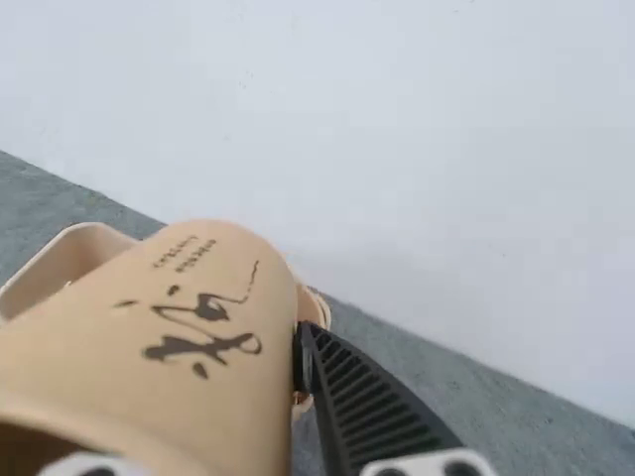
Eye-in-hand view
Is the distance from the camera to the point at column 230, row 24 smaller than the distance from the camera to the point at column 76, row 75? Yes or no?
Yes
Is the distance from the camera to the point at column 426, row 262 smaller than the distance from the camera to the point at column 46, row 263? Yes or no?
No
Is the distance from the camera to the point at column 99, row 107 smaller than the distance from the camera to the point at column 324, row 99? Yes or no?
No
